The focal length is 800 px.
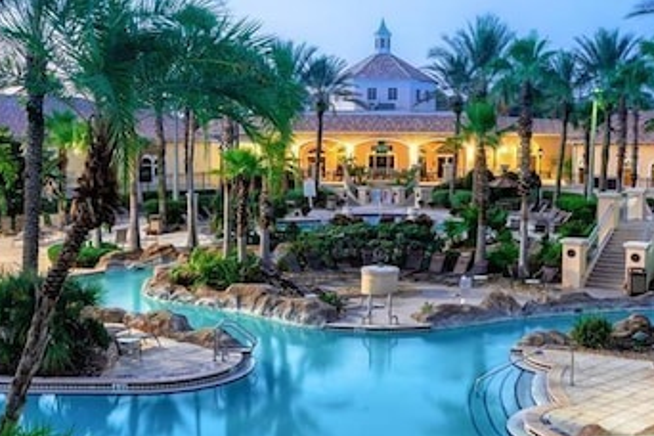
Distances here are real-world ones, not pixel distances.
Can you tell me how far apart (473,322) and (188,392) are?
791cm

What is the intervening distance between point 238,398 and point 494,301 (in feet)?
27.7

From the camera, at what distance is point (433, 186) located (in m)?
50.5

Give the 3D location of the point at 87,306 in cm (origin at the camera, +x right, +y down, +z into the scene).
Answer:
(-493, 183, 1684)

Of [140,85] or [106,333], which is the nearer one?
[140,85]

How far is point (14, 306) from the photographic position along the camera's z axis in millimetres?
15231

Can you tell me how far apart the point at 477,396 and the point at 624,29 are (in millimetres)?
32777

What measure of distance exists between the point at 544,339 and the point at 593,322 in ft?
3.65

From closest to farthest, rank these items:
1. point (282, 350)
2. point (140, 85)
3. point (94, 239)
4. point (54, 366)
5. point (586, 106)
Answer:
point (140, 85), point (54, 366), point (282, 350), point (94, 239), point (586, 106)

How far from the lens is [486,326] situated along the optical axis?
63.8ft

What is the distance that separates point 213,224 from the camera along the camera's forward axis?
32.4 meters

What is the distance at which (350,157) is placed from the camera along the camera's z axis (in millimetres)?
55248

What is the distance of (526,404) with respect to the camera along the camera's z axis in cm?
1329

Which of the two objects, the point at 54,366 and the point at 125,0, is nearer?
the point at 125,0

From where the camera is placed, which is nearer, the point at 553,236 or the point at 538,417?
the point at 538,417

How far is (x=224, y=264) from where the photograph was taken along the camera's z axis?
76.1 feet

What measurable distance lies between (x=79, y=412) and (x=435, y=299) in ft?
36.4

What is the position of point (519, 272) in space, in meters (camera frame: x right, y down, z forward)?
(5.90, 1.67, 24.34)

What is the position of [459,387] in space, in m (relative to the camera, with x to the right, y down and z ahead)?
(2.47, 3.14, 14.78)

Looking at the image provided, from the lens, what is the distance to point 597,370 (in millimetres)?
14684

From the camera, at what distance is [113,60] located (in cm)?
814

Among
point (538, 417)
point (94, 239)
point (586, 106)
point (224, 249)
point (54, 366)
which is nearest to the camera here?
point (538, 417)

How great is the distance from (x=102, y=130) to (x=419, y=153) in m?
48.4
